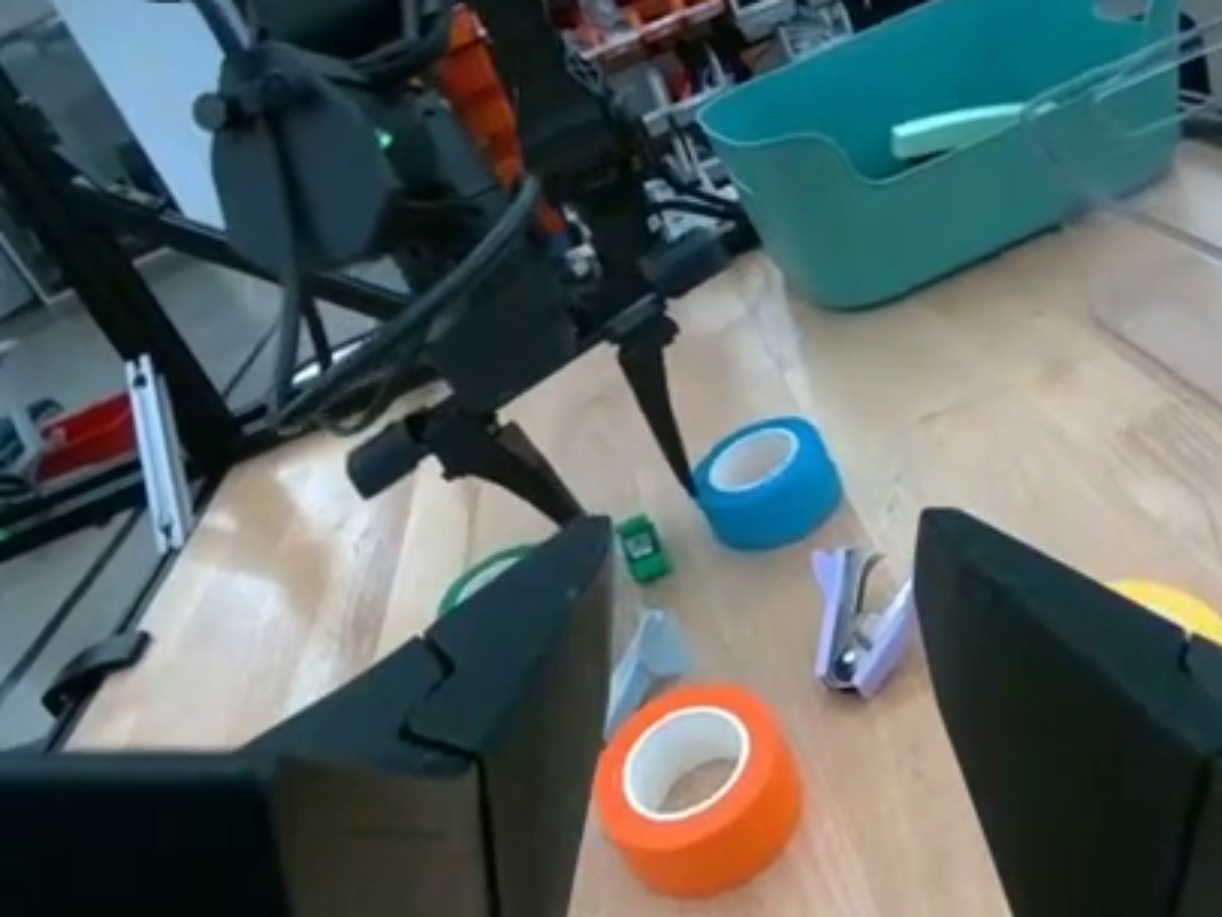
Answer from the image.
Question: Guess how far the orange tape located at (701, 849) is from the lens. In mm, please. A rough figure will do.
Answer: 281 millimetres.

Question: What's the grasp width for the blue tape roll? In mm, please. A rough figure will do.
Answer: 59 millimetres.

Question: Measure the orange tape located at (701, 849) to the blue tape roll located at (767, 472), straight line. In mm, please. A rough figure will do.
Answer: 199 millimetres.

